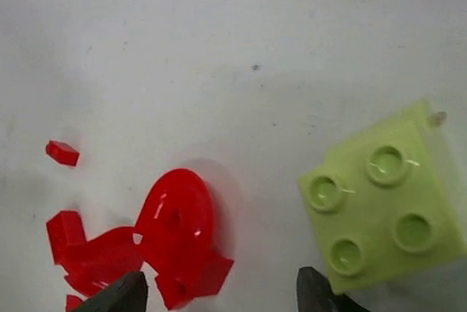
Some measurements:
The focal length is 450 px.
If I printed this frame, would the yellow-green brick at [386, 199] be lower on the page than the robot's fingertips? no
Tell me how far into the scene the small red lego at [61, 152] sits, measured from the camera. about 23 centimetres
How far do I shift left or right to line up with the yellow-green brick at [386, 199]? 4 centimetres right
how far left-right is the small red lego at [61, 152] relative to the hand 8 centimetres left
